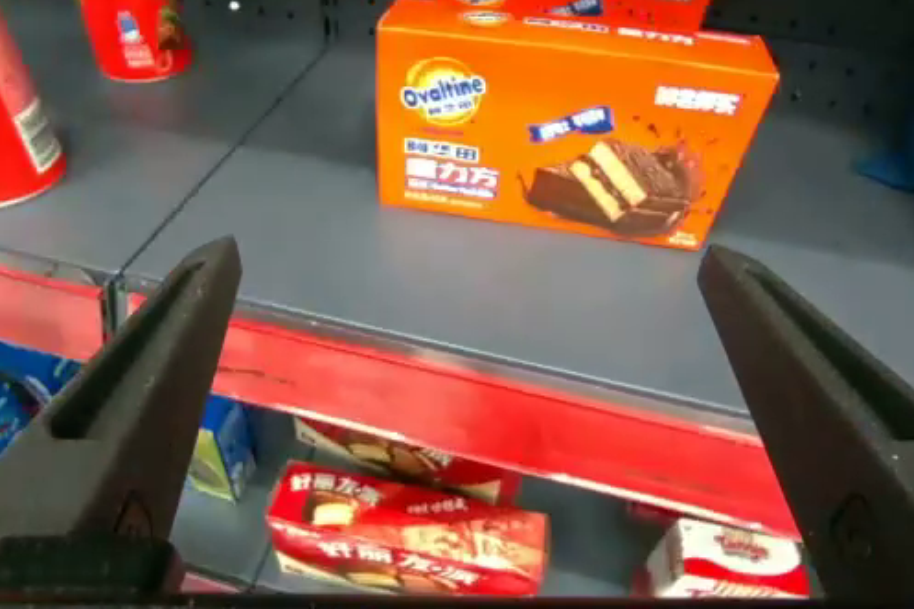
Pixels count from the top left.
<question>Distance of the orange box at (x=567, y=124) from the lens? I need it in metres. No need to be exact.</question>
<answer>0.30 m, roughly.</answer>
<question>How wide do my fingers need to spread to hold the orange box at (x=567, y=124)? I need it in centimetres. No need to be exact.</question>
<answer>roughly 11 cm</answer>
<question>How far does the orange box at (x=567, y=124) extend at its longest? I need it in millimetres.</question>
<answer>Around 186 mm long.</answer>
